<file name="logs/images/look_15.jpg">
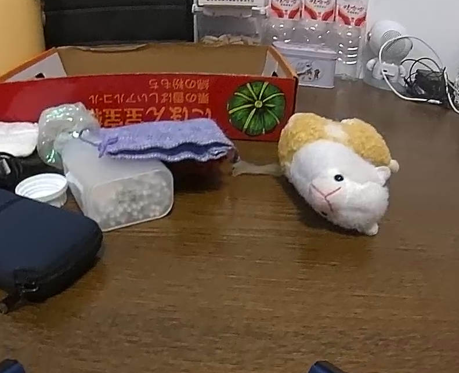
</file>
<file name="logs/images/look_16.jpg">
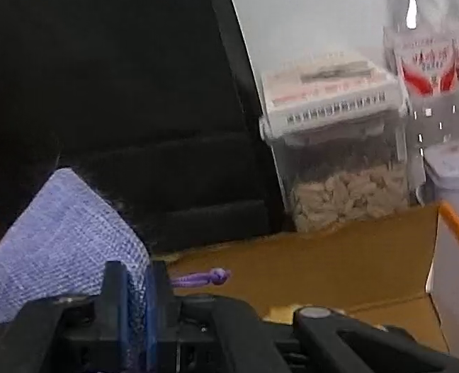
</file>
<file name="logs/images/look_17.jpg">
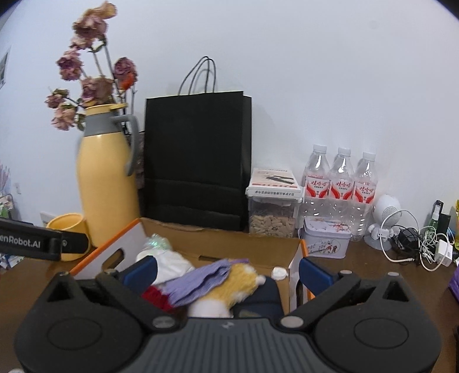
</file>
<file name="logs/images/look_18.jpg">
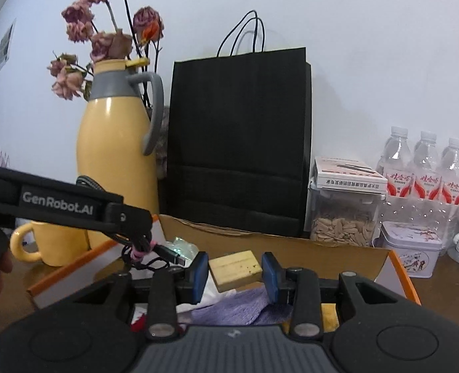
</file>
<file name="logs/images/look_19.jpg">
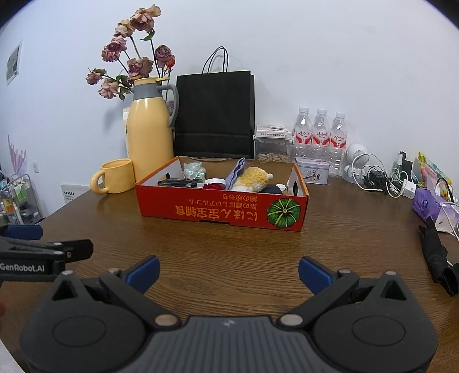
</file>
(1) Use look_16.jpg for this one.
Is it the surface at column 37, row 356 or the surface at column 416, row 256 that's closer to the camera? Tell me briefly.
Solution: Going with the surface at column 37, row 356.
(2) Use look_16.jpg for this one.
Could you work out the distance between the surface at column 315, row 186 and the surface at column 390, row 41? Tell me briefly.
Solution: Roughly 163 mm in a straight line.
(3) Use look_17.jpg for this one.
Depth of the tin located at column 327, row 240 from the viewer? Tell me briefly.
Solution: It's 410 mm away.
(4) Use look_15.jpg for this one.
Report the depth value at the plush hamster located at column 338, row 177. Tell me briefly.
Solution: That's 287 mm.
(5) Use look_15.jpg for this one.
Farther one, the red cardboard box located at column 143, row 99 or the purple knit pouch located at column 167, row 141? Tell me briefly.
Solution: It would be the red cardboard box.
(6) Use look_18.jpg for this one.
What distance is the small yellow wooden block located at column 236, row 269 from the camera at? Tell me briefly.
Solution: About 135 mm from the camera.
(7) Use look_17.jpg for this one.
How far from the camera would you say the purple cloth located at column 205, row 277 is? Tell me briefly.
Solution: I'd say 247 mm.
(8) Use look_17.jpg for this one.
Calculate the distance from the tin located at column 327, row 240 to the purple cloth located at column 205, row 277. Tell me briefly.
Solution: My estimate is 284 mm.
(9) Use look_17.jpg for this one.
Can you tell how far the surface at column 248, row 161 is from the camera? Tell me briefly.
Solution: Close to 505 mm.
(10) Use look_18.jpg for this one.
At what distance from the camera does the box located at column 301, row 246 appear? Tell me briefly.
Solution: 283 mm.
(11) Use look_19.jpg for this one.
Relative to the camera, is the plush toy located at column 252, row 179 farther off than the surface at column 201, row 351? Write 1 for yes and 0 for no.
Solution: 1
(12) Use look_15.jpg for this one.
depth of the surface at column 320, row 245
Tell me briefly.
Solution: Somewhere near 288 mm.
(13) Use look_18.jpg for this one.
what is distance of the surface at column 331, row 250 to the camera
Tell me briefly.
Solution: That's 271 mm.
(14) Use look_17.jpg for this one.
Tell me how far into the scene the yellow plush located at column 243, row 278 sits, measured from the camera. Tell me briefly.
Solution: About 259 mm from the camera.
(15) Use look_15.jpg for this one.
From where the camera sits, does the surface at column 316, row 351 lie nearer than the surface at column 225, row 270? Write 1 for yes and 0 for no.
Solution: 1
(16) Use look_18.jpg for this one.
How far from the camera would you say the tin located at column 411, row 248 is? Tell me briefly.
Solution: About 284 mm.
